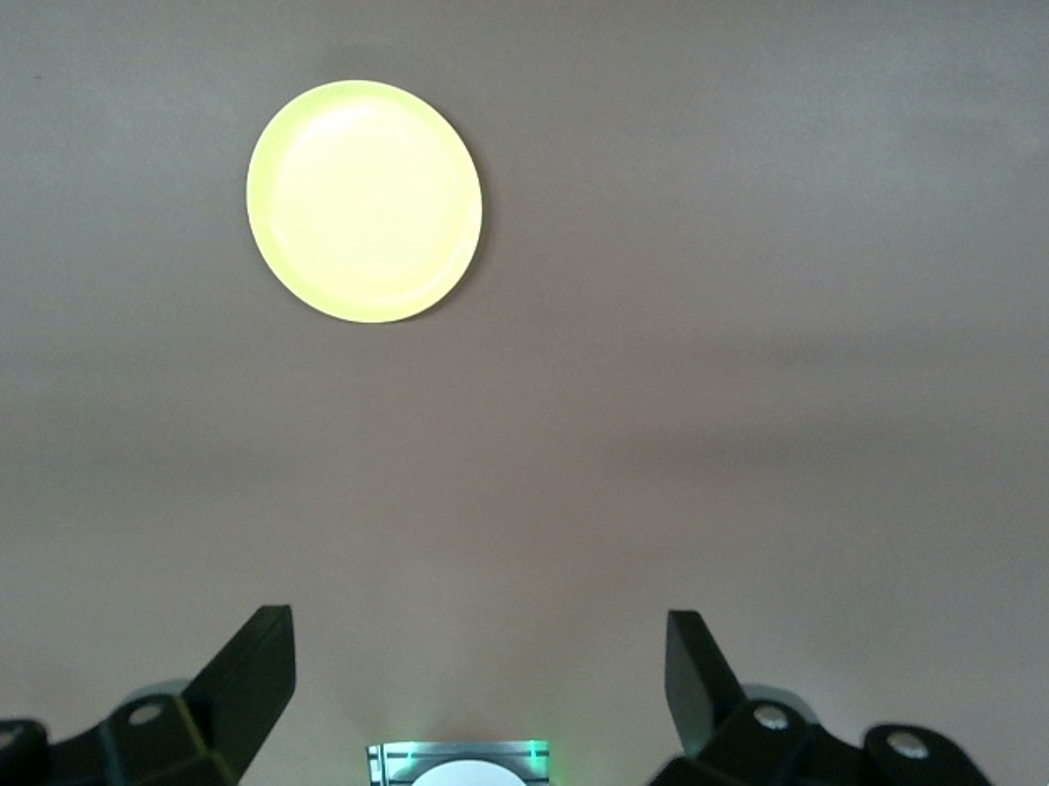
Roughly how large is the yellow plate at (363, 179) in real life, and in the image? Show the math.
Physical size ≈ 18.4 cm
Edge pixels: (277, 114), (449, 287)
Size in pixels = √((449 − 277)² + (287 − 114)²) = 244 px
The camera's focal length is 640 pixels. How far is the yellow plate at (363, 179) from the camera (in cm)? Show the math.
Distance from the camera = focal length × physical size / size in pixels = 640 × 18.4 / 244 = 48.3 cm
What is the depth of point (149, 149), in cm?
49.8
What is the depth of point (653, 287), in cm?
54.0
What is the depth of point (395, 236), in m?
0.52
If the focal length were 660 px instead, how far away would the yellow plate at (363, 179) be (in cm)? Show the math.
Distance from the camera = focal length × physical size / size in pixels = 660 × 18.4 / 244 = 49.8 cm
